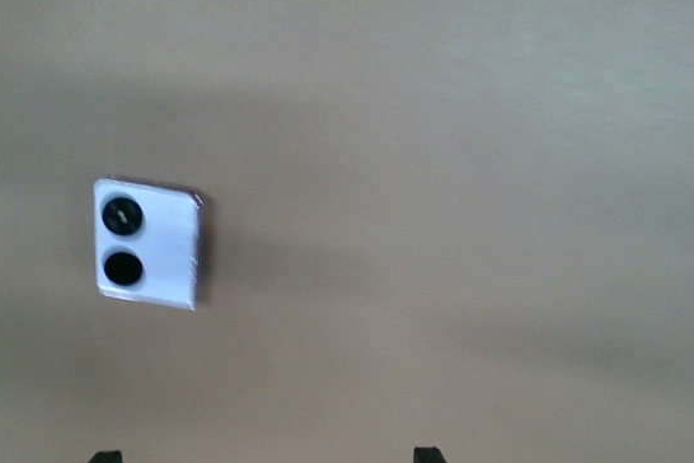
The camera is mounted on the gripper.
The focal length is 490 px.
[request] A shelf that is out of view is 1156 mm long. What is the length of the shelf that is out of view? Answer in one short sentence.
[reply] The shelf is 1156 mm long.
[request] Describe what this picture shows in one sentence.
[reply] A small white four-sided object with two round black spots lies on a plain beige-brown surface, with two dark tips showing at the bottom edge.
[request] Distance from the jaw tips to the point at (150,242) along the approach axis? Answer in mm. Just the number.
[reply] 177
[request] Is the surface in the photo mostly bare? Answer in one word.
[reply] Yes
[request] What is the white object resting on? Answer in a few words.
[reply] A plain beige-brown surface
